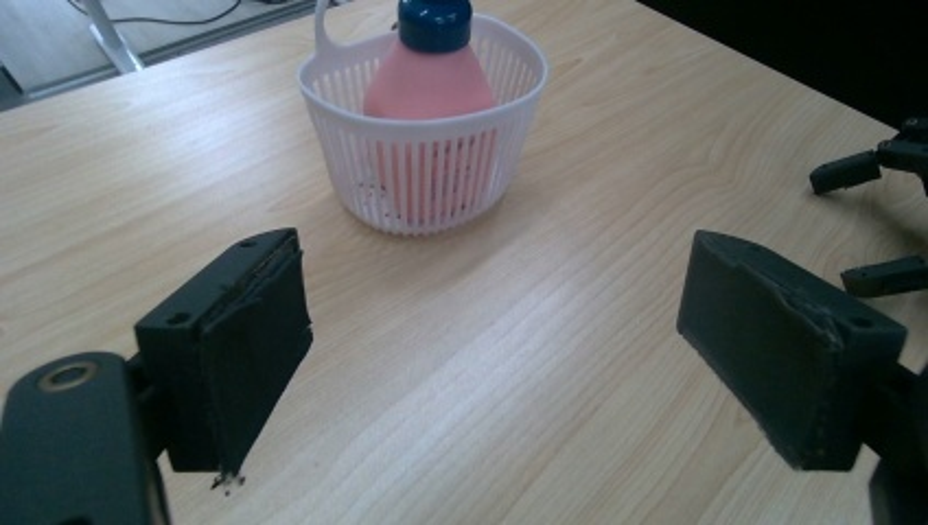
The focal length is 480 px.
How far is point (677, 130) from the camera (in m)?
0.406
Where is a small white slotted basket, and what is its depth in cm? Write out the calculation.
Position in the image: (421, 171)
Endpoints: (310, 112), (525, 133)
Span in the image = √((525 - 310)² + (133 - 112)²) = 216 px
Real span ≈ 12.2 cm
Distance = focal length · real span / span in the image = 480 · 12.2 / 216 = 27.1 cm
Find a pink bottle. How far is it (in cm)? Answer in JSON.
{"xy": [430, 84], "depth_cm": 24.5}
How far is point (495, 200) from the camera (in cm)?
32.2
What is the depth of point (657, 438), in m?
0.249
